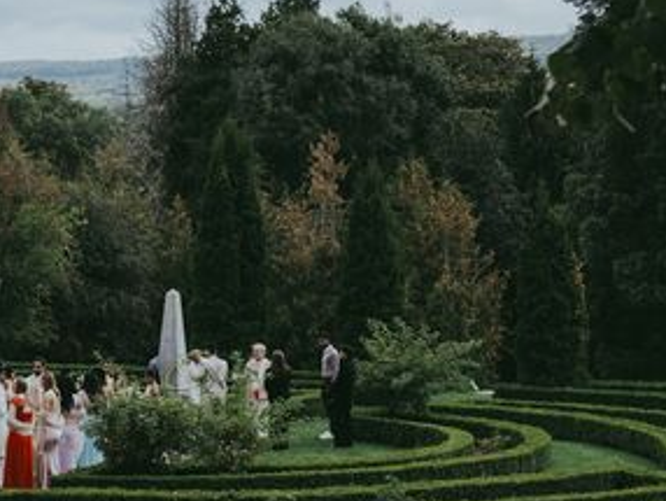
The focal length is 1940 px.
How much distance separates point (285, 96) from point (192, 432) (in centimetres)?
3282

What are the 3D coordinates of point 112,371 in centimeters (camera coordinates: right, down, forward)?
(-391, 215, 3446)

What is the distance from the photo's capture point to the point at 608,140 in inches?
1836

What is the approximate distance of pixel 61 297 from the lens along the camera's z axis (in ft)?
161

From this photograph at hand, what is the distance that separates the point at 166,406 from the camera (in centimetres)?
2568

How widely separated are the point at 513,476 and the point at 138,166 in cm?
4215

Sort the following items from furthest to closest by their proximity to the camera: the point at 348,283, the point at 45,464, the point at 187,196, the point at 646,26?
1. the point at 187,196
2. the point at 348,283
3. the point at 45,464
4. the point at 646,26

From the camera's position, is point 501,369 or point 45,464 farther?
point 501,369

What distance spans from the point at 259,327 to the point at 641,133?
10320mm

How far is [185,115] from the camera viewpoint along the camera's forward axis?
62.0 m

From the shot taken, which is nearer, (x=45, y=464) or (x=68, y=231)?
(x=45, y=464)

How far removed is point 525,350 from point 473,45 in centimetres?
2883

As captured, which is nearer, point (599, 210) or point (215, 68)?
point (599, 210)

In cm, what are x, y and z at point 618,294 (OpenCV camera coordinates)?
(678, 104, 4665)

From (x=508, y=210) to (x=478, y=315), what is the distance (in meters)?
12.8

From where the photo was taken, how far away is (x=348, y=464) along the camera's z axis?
25.4 m

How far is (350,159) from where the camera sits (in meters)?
57.2

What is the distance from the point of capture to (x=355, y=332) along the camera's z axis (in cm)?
4258

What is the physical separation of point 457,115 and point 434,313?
15.7m

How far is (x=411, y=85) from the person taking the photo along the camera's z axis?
58724 mm

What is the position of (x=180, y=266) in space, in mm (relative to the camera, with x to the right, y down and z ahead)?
(-3876, 416, 49235)

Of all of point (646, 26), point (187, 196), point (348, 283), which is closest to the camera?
point (646, 26)

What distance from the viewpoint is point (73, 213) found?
4675cm
